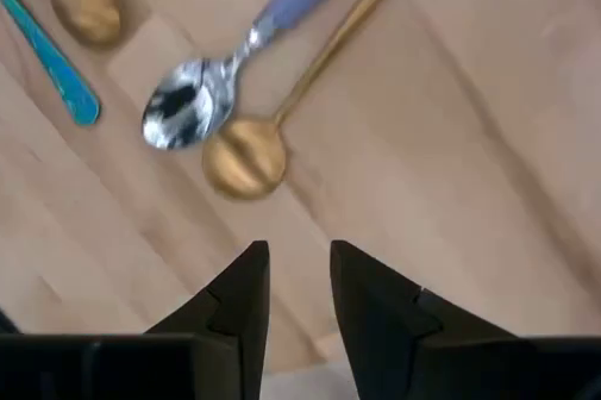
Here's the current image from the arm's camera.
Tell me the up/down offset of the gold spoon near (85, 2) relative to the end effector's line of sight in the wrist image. Viewed through the wrist-mounted camera, the gold spoon near (85, 2) is displaced vertically from the gripper's boresight by 74 millimeters up.
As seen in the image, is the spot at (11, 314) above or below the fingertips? The spot at (11, 314) appears below the fingertips in the image.
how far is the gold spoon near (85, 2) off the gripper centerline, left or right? The lateral shift required before the jaws line up with the gold spoon near (85, 2) is 97 millimeters to the left.
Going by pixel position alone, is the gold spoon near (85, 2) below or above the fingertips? In the photo, the gold spoon near (85, 2) is above the fingertips.
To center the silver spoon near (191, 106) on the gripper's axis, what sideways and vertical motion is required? The sideways and vertical offset from the gripper's axis to the silver spoon near (191, 106) is 47 millimeters to the left and 28 millimeters up.
